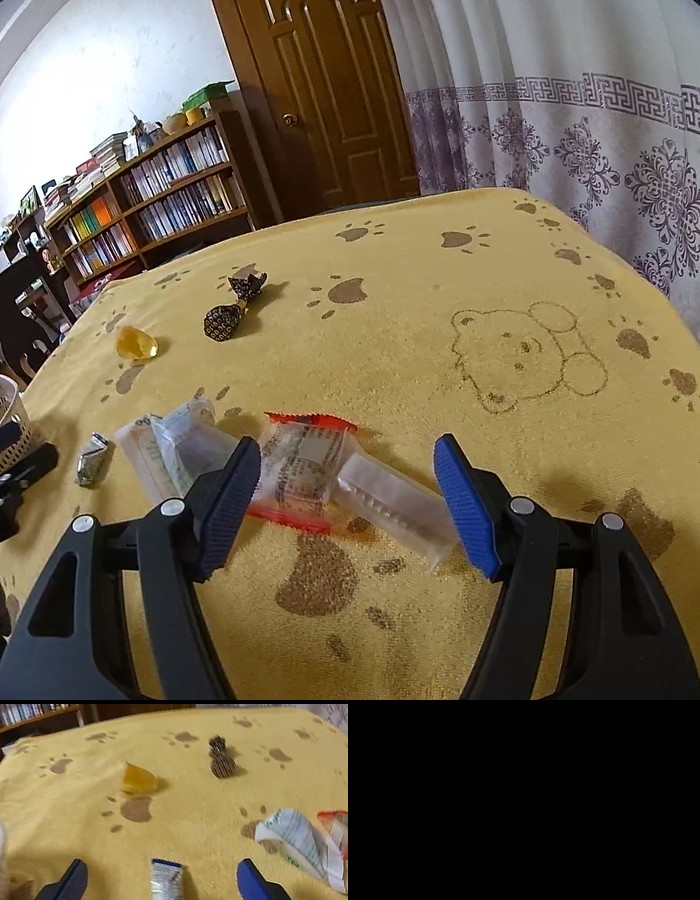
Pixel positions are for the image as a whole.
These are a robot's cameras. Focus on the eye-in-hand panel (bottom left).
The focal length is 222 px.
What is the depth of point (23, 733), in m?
1.52
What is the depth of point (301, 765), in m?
0.30
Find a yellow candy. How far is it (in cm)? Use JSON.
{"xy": [140, 782], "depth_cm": 25.9}
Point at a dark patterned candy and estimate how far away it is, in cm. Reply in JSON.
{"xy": [222, 764], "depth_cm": 27.3}
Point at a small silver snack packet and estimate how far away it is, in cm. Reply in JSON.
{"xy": [167, 889], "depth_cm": 16.0}
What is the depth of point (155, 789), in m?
0.27
